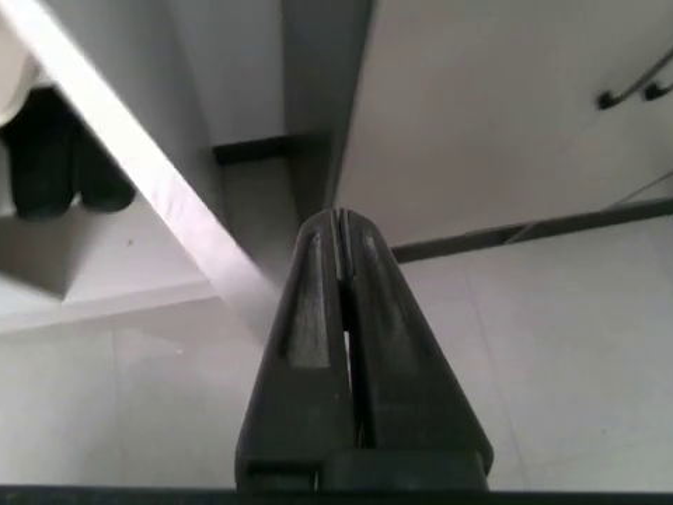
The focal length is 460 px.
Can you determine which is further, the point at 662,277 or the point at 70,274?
the point at 662,277

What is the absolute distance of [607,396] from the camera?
102.1 centimetres

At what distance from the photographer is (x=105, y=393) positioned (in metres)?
0.867

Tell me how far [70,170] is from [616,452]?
1.157 metres

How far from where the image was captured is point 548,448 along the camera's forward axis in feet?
3.215

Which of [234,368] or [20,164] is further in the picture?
[234,368]

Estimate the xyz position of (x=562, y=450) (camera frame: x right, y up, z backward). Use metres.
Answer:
(0.472, -0.416, -0.983)

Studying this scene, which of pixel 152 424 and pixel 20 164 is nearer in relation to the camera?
pixel 20 164

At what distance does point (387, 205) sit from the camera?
55.7 cm

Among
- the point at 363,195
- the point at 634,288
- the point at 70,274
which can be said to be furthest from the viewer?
the point at 634,288

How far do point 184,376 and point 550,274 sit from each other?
0.815 metres

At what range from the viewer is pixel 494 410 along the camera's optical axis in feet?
3.195

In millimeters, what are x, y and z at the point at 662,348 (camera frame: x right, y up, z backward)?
(721, -213, -1054)

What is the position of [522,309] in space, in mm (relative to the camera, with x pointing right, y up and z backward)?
(401, -124, -1019)

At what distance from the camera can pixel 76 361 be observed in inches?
34.27

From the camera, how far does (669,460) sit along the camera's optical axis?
3.289ft

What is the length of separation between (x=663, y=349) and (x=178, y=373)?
1.054 meters

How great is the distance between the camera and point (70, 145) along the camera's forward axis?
1.890 ft

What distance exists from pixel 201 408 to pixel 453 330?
21.38 inches

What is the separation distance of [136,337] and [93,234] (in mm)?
228

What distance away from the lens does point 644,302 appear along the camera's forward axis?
1.067 m

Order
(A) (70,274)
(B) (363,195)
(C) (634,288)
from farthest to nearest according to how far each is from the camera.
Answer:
(C) (634,288) → (A) (70,274) → (B) (363,195)

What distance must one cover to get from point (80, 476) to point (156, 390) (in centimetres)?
20.9
